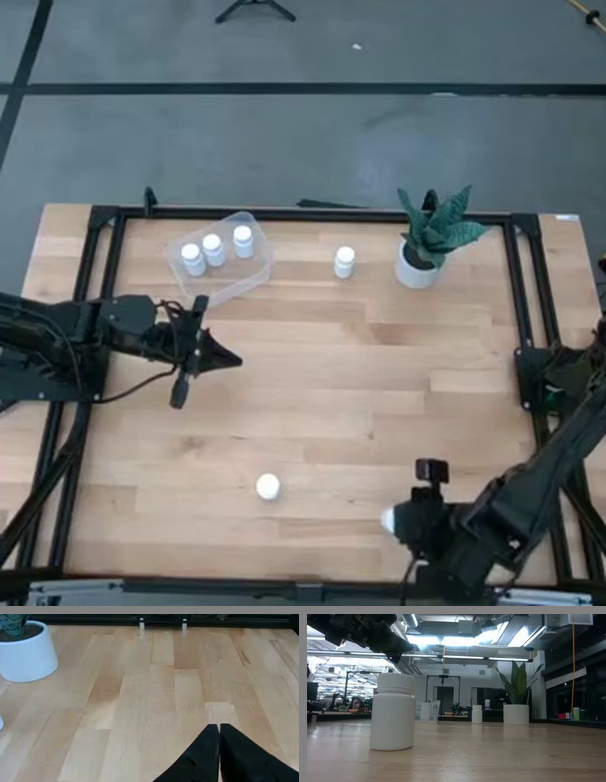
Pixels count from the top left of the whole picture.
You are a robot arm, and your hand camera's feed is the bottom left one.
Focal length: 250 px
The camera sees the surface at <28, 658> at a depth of 17.2 in.
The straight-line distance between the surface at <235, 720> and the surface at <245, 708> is 1.4 in.
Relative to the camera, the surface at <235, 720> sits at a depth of 14.3 in.
